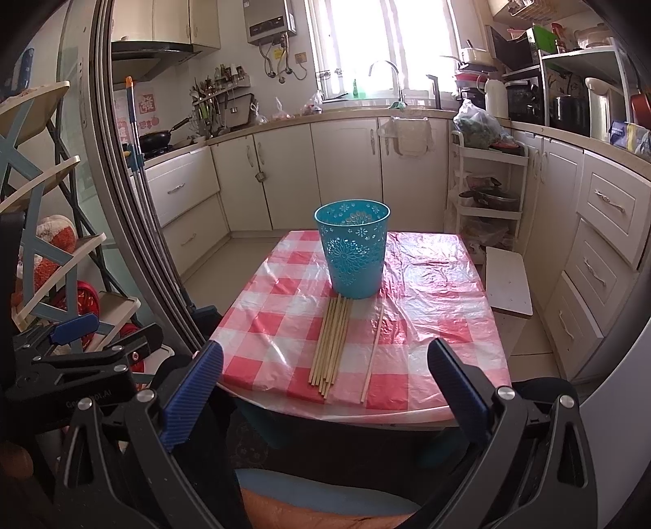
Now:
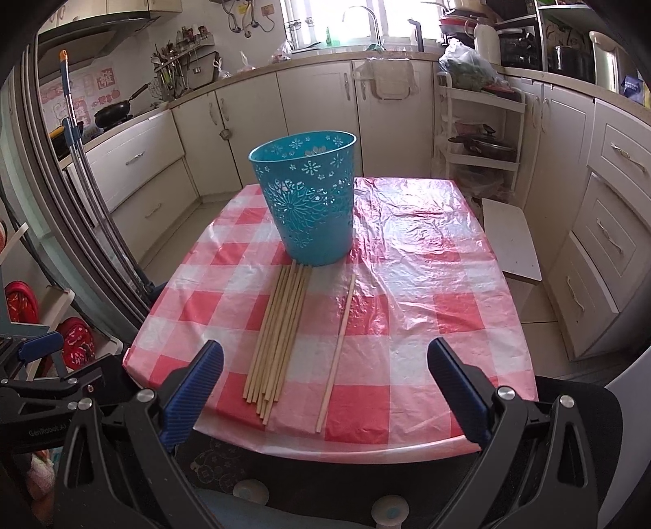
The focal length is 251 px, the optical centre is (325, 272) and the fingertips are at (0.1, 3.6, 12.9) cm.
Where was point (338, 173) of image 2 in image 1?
[378, 235]
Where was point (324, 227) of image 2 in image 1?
[364, 271]
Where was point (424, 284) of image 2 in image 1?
[431, 313]
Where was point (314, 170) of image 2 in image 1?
[363, 233]
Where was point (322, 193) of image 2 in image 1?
[366, 248]
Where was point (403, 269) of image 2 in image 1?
[417, 303]
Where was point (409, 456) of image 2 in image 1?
[421, 417]
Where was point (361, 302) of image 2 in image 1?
[388, 324]
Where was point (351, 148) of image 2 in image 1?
[387, 218]
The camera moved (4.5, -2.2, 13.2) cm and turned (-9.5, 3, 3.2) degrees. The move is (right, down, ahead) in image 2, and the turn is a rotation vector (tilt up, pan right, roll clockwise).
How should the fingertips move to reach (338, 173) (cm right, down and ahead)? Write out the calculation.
Same point in image 1: (378, 235)
Lens distortion: small
Corrected for the turn = (378, 235) rotated by (9.5, -3, -3.2) degrees = (363, 189)
Parallax in x = 363 - 338 = 25 px
Pixels from centre = 363 - 325 = 38 px
Depth = (focal length * move right - pixels from centre * move ahead) / parallax = (251 * 4.5 - 38 * 13.2) / 25 = (1129.5 - 501.6) / 25 = 627.9 / 25 = 25.1 cm
Right of the camera: about 1.4 cm
Down from the camera: about -10.5 cm
From the fingertips = (right, down, depth) - fingertips = (1.4, -10.5, 25.1) - (0.1, 3.6, 12.9) = (1.3, -14.1, 12.2) cm
If I closed now, would that point be between the fingertips? no
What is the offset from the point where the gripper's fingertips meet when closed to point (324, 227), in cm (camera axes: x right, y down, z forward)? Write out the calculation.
Same point in image 1: (364, 271)
Lens distortion: small
Corrected for the turn = (364, 271) rotated by (9.5, -3, -3.2) degrees = (350, 227)
Parallax in x = 350 - 324 = 26 px
Pixels from centre = 350 - 325 = 25 px
Depth = (focal length * move right - pixels from centre * move ahead) / parallax = (251 * 4.5 - 25 * 13.2) / 26 = (1129.5 - 330) / 26 = 799.5 / 26 = 30.8 cm
Right of the camera = (x - centre x) * depth / focal length = (324 - 325) * 30.8 / 251 = -0.1 cm
Down from the camera = (y - centre y) * depth / focal length = (227 - 272) * 30.8 / 251 = -5.5 cm
From the fingertips = (right, down, depth) - fingertips = (-0.1, -5.5, 30.8) - (0.1, 3.6, 12.9) = (-0.2, -9.1, 17.9) cm
If I closed now, would that point be between the fingertips? no
